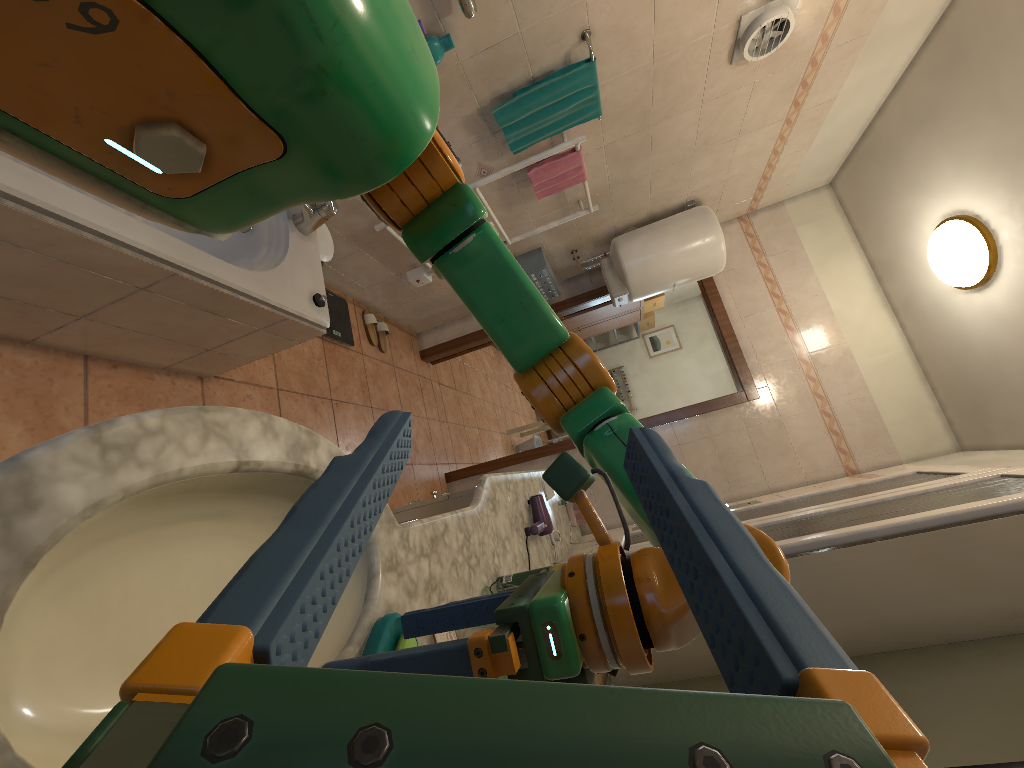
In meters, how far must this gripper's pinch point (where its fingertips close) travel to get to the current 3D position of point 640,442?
0.044

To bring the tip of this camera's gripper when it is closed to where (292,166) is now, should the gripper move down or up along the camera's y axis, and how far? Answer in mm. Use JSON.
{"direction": "up", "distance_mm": 145}

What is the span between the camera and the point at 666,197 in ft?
8.198

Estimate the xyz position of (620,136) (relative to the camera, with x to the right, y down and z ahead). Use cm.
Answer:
(48.2, -109.9, 194.9)

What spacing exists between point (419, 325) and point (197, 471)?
9.384 ft

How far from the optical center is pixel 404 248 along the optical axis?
7.726 ft

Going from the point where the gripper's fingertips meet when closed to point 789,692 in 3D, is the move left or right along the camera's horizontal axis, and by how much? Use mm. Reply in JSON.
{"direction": "right", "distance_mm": 42}

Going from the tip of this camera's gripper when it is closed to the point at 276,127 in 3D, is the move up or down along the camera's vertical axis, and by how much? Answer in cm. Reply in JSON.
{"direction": "up", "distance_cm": 15.2}

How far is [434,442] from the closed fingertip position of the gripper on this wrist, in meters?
3.118

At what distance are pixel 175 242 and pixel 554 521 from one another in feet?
6.277

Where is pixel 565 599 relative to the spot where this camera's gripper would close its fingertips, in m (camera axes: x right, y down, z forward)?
(0.026, 0.097, 0.074)

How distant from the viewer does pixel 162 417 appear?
1.735ft

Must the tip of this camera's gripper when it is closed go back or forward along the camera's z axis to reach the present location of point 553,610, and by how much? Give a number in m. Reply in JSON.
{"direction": "forward", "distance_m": 0.066}

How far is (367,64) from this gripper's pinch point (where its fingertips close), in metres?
0.197

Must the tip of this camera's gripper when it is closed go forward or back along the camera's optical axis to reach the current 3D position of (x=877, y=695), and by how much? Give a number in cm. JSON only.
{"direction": "back", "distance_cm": 10.1}

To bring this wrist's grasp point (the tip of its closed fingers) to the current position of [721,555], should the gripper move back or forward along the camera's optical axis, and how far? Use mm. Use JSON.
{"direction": "back", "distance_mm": 69}

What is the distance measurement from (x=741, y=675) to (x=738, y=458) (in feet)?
9.699

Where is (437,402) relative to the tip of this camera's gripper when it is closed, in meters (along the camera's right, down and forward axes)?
(-0.592, 0.125, 3.306)

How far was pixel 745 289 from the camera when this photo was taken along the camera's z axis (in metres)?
2.835

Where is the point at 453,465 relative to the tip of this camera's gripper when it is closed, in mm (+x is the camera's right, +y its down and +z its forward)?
(-456, 610, 3234)
